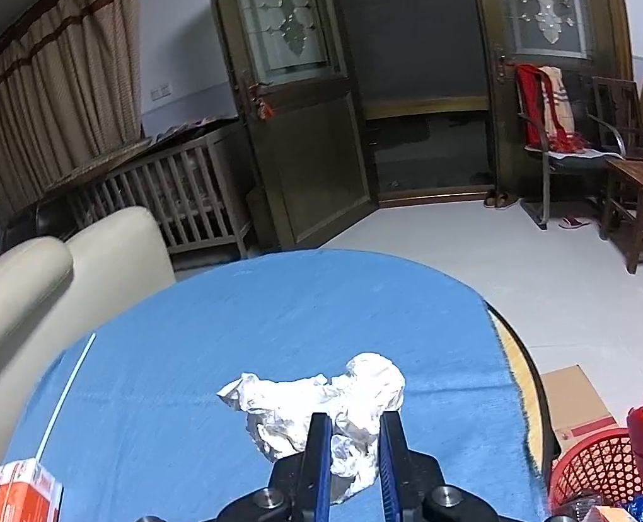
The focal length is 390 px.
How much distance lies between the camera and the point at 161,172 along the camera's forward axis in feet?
7.250

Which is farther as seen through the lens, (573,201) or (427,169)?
(427,169)

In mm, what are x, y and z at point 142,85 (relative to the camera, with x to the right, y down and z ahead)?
(-1416, -1439, 2617)

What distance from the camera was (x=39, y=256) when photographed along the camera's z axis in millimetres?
701

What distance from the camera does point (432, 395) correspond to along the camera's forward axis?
0.427 metres

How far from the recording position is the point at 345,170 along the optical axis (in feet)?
8.385

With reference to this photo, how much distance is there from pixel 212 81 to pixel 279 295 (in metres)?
2.419

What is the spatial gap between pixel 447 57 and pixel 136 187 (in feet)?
7.413

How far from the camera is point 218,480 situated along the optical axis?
0.376 metres

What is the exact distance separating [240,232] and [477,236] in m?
1.436

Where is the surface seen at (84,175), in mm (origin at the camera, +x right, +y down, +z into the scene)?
(-1564, -622, 2184)

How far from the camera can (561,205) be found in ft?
7.781

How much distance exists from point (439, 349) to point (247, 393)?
0.424 metres

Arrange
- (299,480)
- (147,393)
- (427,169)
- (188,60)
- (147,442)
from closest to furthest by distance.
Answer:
(299,480) < (147,442) < (147,393) < (188,60) < (427,169)

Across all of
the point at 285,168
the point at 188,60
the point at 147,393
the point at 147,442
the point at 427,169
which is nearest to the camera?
the point at 147,442

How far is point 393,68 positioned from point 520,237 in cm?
147.1

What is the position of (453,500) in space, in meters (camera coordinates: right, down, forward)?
(0.027, 0.049, 0.066)

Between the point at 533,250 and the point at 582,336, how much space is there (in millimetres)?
756

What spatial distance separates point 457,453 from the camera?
34.7 cm

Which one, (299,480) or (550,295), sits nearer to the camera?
(299,480)

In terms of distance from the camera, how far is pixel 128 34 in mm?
2371

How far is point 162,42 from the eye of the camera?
2.438m
